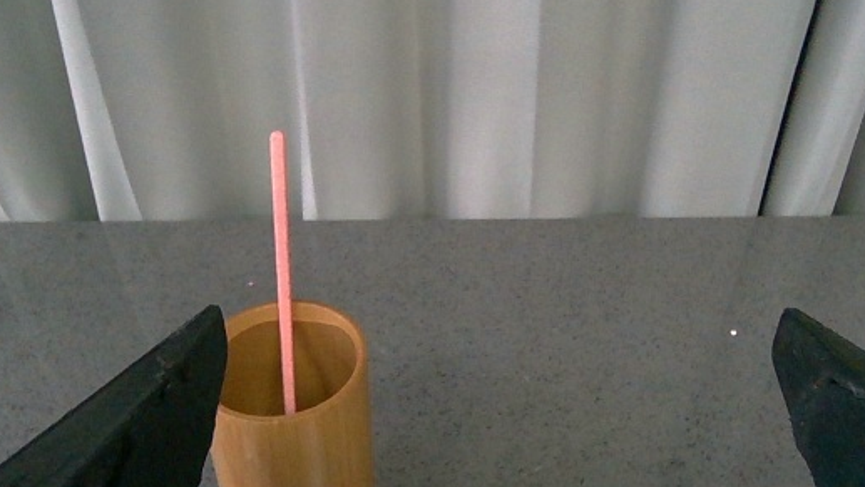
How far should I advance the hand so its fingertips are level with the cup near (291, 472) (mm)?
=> ~115 mm
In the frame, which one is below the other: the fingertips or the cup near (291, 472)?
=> the cup near (291, 472)
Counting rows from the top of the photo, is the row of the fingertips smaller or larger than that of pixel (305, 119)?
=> larger
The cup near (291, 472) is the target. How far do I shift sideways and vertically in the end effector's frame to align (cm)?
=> left: 7.1 cm, then down: 19.4 cm
